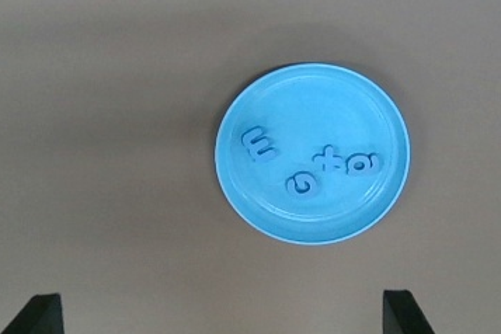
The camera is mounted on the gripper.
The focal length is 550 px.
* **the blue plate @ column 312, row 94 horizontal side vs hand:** right
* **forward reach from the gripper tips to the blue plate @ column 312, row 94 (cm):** 39.2
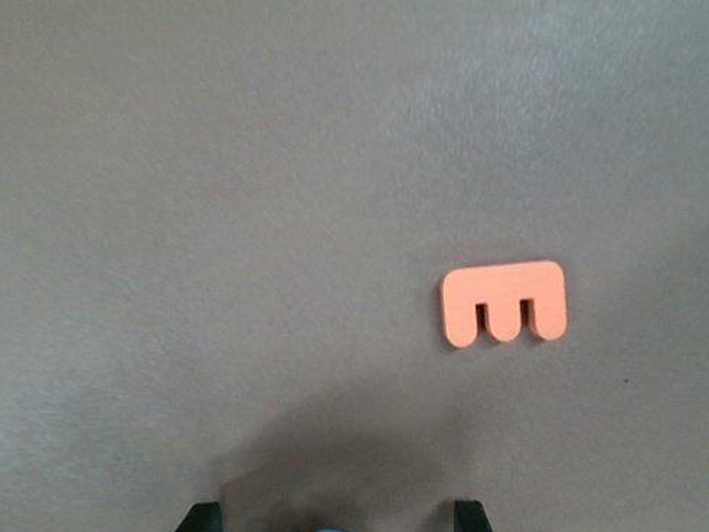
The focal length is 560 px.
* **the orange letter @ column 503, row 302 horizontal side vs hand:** right
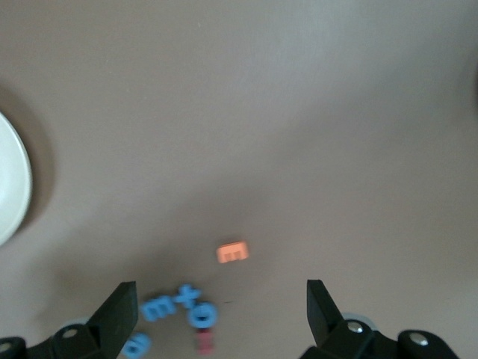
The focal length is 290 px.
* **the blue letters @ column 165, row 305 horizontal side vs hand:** left
